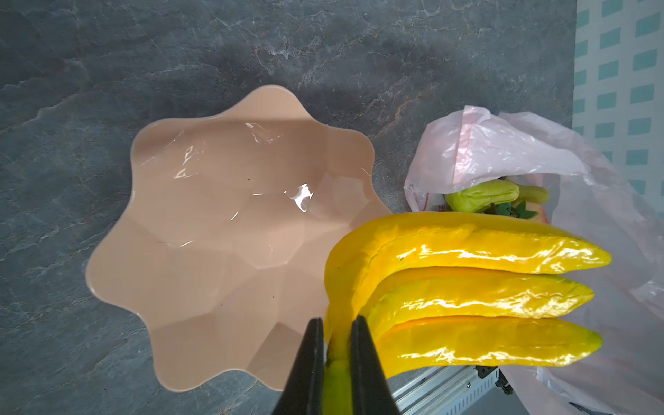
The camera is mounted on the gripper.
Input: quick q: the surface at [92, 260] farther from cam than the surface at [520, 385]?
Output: nope
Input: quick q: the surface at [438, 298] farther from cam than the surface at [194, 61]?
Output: nope
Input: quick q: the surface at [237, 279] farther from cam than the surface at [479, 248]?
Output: yep
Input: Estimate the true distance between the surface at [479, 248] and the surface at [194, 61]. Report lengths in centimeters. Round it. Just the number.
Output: 29
